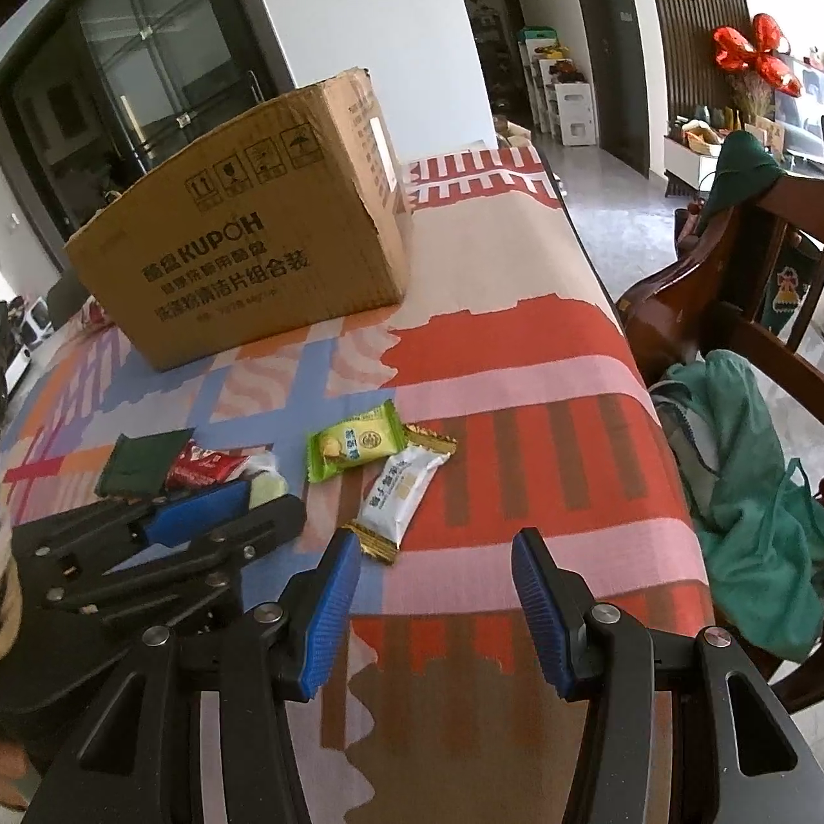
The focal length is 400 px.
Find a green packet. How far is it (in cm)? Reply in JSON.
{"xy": [370, 435], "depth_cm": 16.9}
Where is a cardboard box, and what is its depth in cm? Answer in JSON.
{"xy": [274, 226], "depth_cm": 18.8}
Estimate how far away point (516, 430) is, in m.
0.17
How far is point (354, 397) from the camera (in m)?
0.20
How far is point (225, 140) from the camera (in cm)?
14.0
